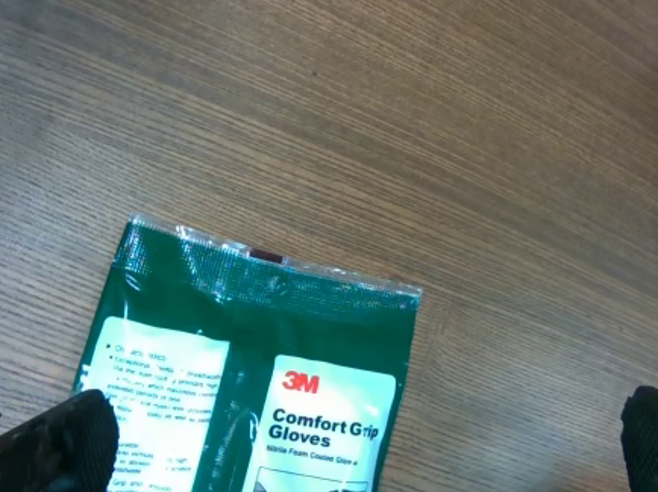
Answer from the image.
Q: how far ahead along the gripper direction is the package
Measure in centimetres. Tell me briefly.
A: The package: 9.7 centimetres.
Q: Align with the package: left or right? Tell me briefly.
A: My answer: left.
